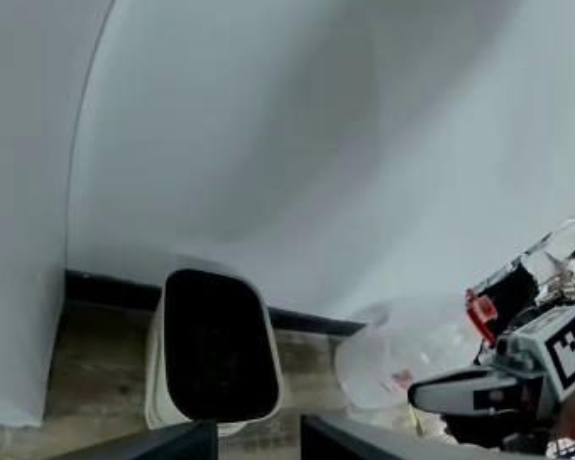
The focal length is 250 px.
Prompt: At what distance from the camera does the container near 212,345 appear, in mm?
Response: 427

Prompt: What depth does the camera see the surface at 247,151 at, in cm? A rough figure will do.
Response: 36

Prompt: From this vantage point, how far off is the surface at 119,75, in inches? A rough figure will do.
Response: 10

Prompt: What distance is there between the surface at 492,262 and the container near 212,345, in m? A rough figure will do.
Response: 0.96

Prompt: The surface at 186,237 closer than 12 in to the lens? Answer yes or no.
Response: no

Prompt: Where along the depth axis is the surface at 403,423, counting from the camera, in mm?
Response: 822

